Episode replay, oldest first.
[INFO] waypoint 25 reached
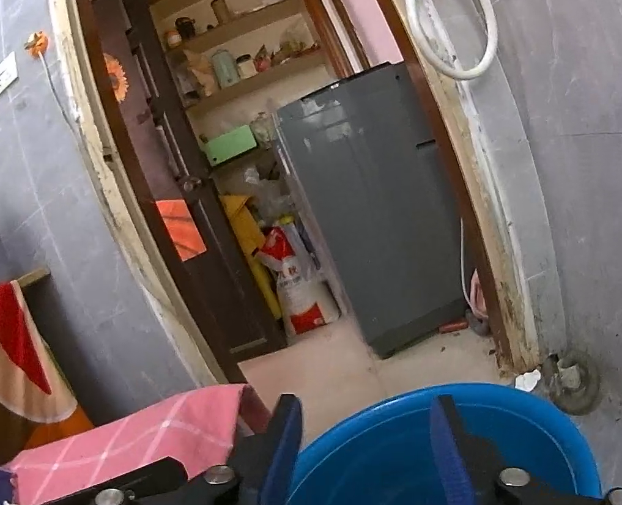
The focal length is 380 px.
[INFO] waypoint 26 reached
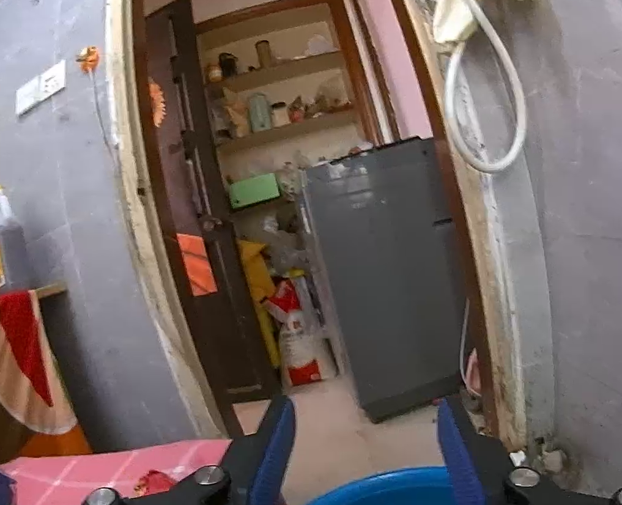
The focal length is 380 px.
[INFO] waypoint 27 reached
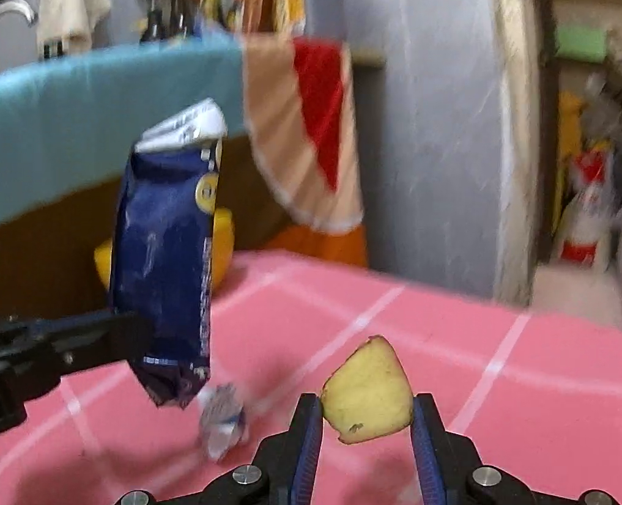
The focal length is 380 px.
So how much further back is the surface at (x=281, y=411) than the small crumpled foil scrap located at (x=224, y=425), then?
Roughly 0.035 m.

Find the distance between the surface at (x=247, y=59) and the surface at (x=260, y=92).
roughly 0.047 m

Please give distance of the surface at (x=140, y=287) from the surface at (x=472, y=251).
About 0.624 m apart.

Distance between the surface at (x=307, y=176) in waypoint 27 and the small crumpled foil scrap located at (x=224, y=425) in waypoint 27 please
About 0.396 m apart.

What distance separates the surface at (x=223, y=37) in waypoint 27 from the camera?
Roughly 0.636 m from the viewpoint.

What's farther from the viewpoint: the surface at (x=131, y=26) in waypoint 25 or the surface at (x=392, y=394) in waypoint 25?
The surface at (x=131, y=26) in waypoint 25 is the farther one.

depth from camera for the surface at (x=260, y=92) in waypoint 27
Close to 0.422 m.

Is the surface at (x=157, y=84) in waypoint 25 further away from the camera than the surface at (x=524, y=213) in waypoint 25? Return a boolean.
True

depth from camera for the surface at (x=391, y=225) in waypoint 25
I'd say 1.106 m.

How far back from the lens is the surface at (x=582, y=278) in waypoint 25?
That's 0.642 m.

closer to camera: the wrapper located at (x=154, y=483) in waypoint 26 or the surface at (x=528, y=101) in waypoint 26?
That would be the wrapper located at (x=154, y=483) in waypoint 26.

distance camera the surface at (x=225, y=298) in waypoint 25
The surface at (x=225, y=298) in waypoint 25 sits about 1.588 m away.

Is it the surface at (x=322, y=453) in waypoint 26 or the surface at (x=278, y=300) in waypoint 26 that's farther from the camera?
The surface at (x=278, y=300) in waypoint 26 is the more distant one.

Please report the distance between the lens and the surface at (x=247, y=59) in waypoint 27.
Somewhere near 0.385 m.

